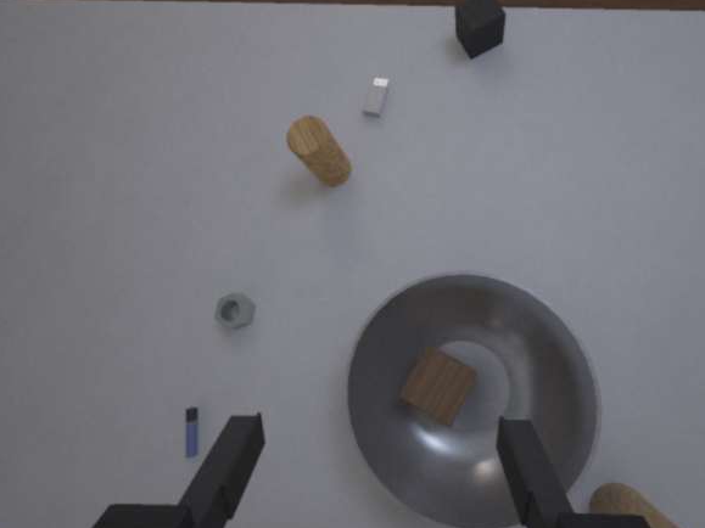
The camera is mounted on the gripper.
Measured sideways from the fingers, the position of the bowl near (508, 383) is 4in right.
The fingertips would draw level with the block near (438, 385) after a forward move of 5in.
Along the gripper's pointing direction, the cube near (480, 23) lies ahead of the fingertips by 12in.
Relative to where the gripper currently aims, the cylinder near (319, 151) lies 2in left and 3in up.
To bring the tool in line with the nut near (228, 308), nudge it left.
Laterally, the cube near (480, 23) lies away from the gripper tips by 3in right.
